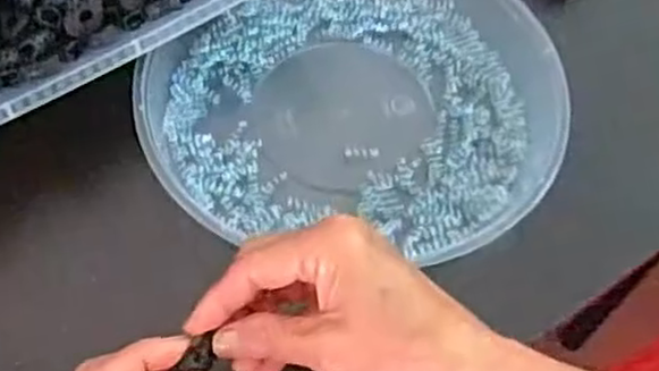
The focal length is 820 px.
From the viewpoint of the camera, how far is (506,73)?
50.4 cm

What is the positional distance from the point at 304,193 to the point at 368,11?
141mm

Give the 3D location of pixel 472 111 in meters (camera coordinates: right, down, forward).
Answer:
(0.083, -0.044, 0.492)

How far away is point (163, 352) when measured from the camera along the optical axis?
349mm

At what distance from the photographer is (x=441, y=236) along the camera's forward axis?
1.454 feet

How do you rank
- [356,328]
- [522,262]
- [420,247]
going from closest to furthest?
[356,328] < [420,247] < [522,262]

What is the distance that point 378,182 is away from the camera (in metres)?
0.46

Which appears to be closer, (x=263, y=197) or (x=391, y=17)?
(x=263, y=197)

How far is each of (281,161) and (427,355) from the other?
181 mm

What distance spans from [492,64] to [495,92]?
0.068ft

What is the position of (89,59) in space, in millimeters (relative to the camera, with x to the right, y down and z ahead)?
(-128, -67, 424)

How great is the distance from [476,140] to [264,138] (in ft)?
0.40

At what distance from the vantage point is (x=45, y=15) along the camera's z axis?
0.42 metres

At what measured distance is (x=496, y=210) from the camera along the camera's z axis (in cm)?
44.7

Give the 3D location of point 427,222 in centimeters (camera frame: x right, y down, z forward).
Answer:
(5.1, 2.0, 44.9)

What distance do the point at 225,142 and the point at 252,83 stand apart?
0.156ft

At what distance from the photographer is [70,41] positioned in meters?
0.42

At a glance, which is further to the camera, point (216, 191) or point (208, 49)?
point (208, 49)

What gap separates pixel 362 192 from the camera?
0.46m

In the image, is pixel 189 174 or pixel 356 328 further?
pixel 189 174

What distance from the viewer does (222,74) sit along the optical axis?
0.49 meters

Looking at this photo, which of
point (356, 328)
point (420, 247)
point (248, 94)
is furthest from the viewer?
point (248, 94)

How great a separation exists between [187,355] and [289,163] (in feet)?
0.49
